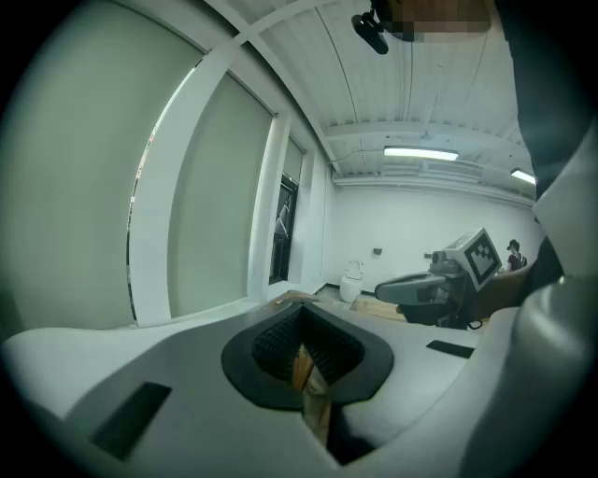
The distance between the lens and the point at (429, 222) is 9 feet.
Of the point at (185, 266) and the point at (426, 286), the lower depth value goes to the point at (426, 286).
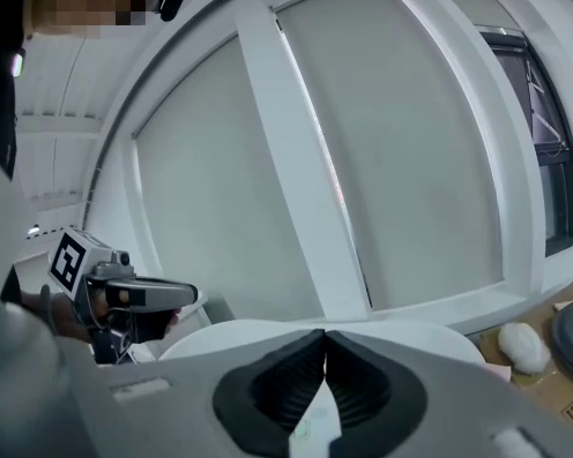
The distance between the lens and the point at (348, 157) is 3 feet.
Of the point at (451, 231) and the point at (230, 200), the lower depth value goes to the point at (451, 231).
